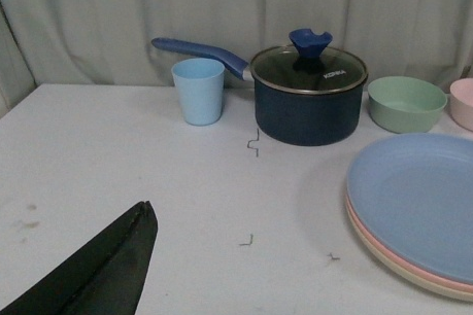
The axial distance from the jaws to the blue plate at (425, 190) is 30.0 cm.
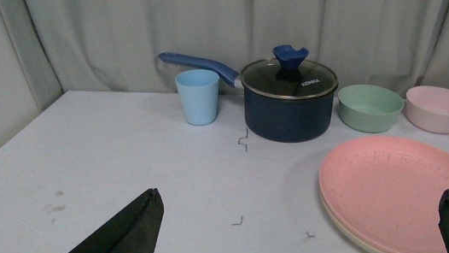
The axial distance from the jaws to the pink plate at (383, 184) is 29.3 cm.
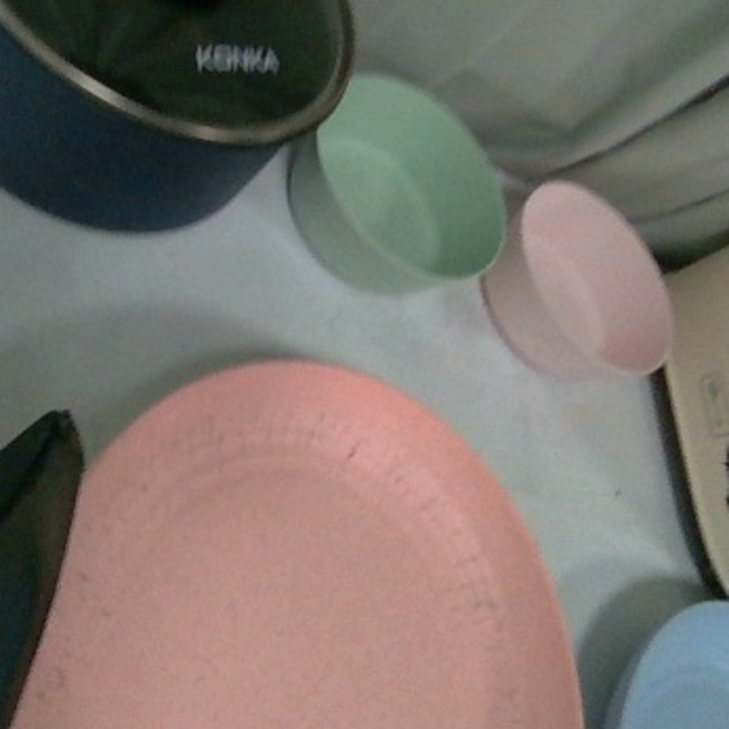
The axial distance from the jaws to the pink plate at (295, 557) is 14.2 cm.
